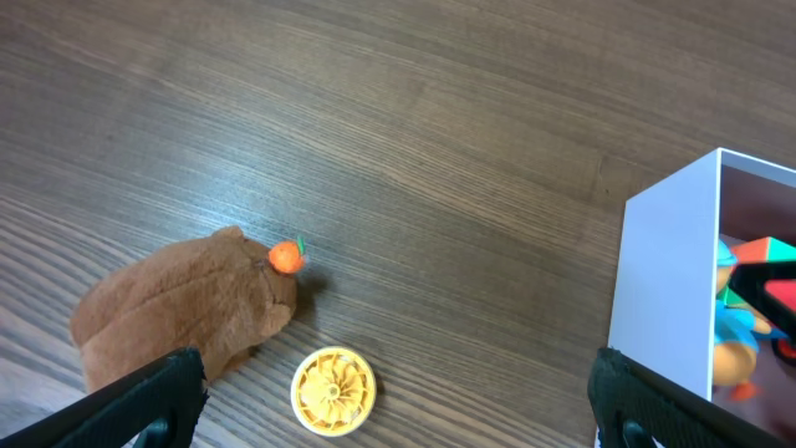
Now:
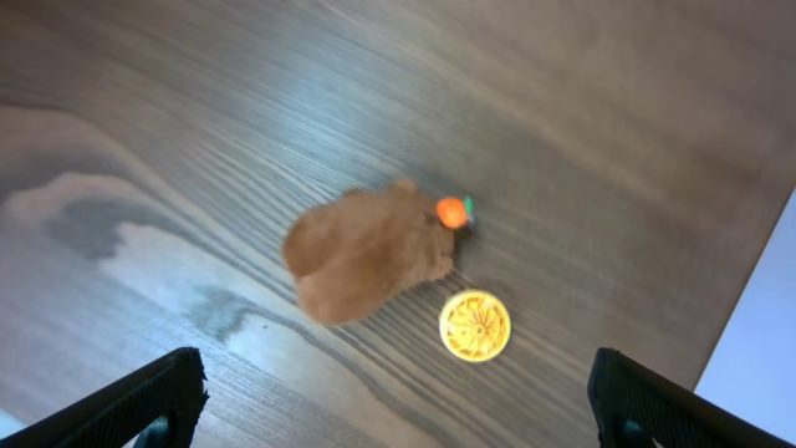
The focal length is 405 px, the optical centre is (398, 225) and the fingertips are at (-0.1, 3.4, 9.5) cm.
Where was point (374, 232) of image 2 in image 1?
[175, 274]
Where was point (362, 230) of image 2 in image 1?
[161, 275]
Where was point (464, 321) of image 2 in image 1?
[318, 385]
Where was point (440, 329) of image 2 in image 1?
[292, 400]
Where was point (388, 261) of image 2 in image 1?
[195, 309]
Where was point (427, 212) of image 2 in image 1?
[253, 256]
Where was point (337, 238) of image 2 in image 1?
[128, 288]
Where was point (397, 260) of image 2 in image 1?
[207, 307]
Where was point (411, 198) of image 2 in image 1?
[233, 242]
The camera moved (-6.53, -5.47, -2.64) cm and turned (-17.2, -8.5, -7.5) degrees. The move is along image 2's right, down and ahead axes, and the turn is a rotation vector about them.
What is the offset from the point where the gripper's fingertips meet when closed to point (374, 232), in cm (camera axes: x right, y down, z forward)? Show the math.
Same point in image 1: (175, 274)
Lens distortion: small
With the camera's turn undone = (175, 274) rotated by (17.2, 8.5, 7.5) degrees = (248, 128)
Disparity in x = 248 − 374 = -126 px
Pixels from centre = 248 − 398 = -150 px
Depth = (focal length × move right − pixels from centre × move ahead) / disparity = (405 × (-6.53) − (-150) × (-2.64)) / (-126) = (-2644.65 − 396) / (-126) = -3040.65 / (-126) = 24.1 cm
Right of the camera = (x − centre x) × depth / focal length = (374 − 398) × 24.1 / 405 = -1.4 cm
Down from the camera = (y − centre y) × depth / focal length = (232 − 225) × 24.1 / 405 = 0.4 cm
From the fingertips = (right, down, depth) − fingertips = (-1.4, 0.4, 24.1) − (-0.1, 3.4, 9.5) = (-1.3, -3.0, 14.6) cm
Between the fingers? no
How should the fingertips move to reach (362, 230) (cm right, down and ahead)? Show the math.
Same point in image 1: (161, 275)
Lens distortion: small
With the camera's turn undone = (161, 275) rotated by (17.2, 8.5, 7.5) degrees = (236, 127)
Disparity in x = 236 − 362 = -126 px
Pixels from centre = 236 − 398 = -162 px
Depth = (focal length × move right − pixels from centre × move ahead) / disparity = (405 × (-6.53) − (-162) × (-2.64)) / (-126) = (-2644.65 − 427.68) / (-126) = -3072.33 / (-126) = 24.4 cm
Right of the camera = (x − centre x) × depth / focal length = (362 − 398) × 24.4 / 405 = -2.2 cm
Down from the camera = (y − centre y) × depth / focal length = (230 − 225) × 24.4 / 405 = 0.3 cm
From the fingertips = (right, down, depth) − fingertips = (-2.2, 0.3, 24.4) − (-0.1, 3.4, 9.5) = (-2.1, -3.1, 14.9) cm
Between the fingers? no
